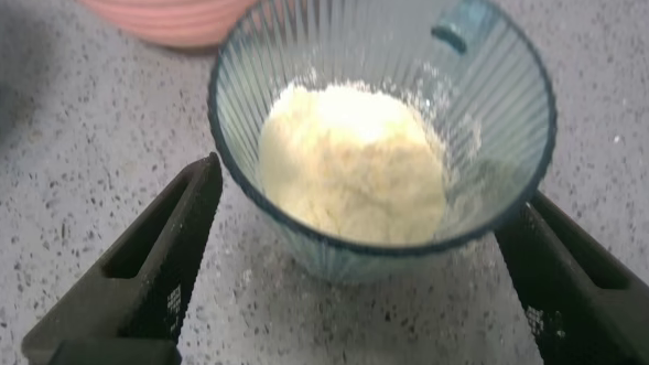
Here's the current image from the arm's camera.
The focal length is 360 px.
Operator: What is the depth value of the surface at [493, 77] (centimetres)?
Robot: 11.2 centimetres.
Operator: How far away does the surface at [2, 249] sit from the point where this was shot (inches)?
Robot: 6.9 inches.
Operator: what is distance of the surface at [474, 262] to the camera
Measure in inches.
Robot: 7.1 inches.
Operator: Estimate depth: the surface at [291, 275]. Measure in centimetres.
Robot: 17.5 centimetres.
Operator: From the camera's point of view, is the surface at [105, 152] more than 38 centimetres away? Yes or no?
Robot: No.
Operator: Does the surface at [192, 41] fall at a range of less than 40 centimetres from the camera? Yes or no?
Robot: Yes.
